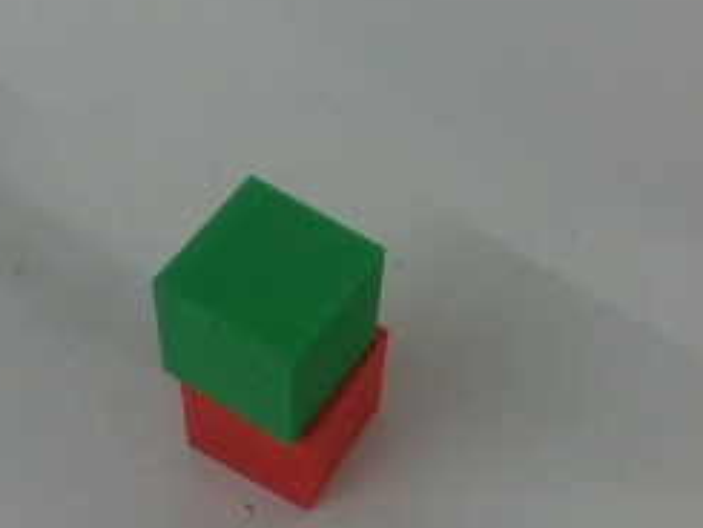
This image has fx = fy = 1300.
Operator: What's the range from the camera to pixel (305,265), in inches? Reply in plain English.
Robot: Pixel (305,265) lies at roughly 14.9 in from the camera.
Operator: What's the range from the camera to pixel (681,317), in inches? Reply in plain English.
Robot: Pixel (681,317) lies at roughly 19.9 in from the camera.
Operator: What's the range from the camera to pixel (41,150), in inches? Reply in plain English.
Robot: Pixel (41,150) lies at roughly 20.7 in from the camera.
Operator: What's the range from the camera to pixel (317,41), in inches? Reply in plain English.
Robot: Pixel (317,41) lies at roughly 22.4 in from the camera.
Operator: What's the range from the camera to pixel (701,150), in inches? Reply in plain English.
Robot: Pixel (701,150) lies at roughly 21.7 in from the camera.
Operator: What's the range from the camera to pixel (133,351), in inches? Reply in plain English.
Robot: Pixel (133,351) lies at roughly 18.8 in from the camera.
